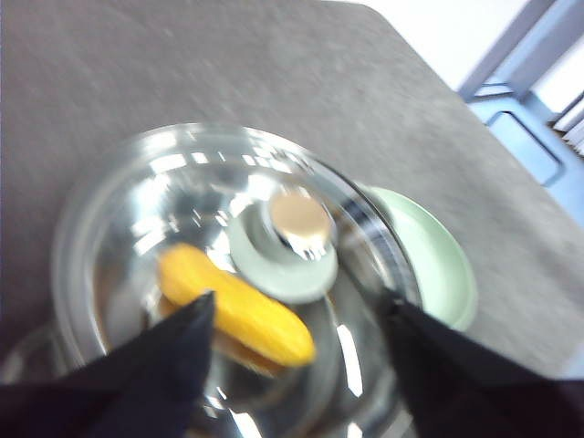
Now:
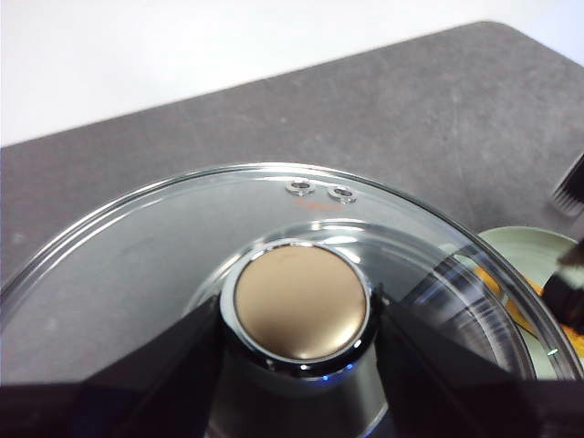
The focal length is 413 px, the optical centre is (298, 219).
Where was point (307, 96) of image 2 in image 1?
[196, 16]
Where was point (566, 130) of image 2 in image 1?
[419, 120]
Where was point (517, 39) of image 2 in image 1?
[390, 32]
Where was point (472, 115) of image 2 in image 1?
[351, 86]
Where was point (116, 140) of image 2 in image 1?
out of view
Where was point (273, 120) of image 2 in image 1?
[156, 30]
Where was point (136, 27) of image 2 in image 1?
out of view
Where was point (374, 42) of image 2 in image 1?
out of view
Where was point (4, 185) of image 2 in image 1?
out of view
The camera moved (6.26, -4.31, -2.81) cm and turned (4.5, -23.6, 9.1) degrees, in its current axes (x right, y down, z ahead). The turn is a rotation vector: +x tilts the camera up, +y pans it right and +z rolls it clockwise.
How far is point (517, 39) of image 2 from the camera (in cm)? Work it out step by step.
In image 1: (390, 32)
Lens distortion: small
Without the rotation = (390, 32) rotated by (-4.5, 23.6, -9.1) degrees = (554, 11)
Shift in x = 554 - 517 = 37 px
Pixels from centre = 554 - 298 = 256 px
Depth = (focal length · move right - pixels from centre · move ahead) / shift = (413 · 6.26 - 256 · (-2.81)) / 37 = (2585.38 - (-719.36)) / 37 = 3304.74 / 37 = 89.3 cm
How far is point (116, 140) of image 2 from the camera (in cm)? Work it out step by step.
In image 1: out of view, so can't triangulate
Depth ≈ 65.1 cm
